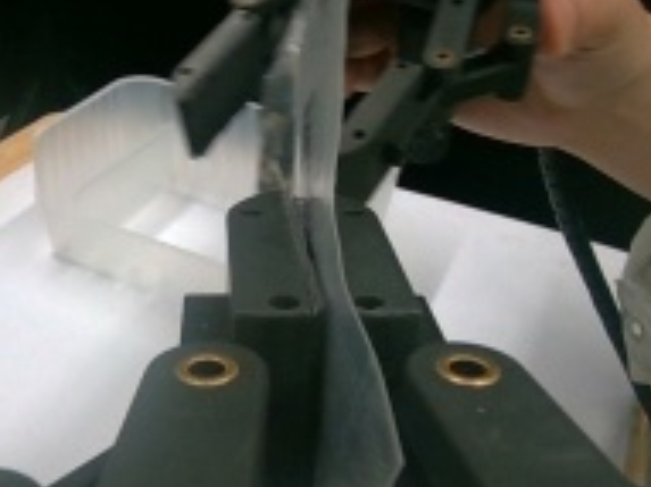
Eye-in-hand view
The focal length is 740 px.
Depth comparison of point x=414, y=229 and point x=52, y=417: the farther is point x=414, y=229.
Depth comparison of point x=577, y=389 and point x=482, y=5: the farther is point x=577, y=389.
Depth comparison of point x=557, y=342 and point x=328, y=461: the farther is point x=557, y=342.
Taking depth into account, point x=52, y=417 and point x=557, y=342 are 13.0 inches apart.
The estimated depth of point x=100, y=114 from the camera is 21.3 inches.
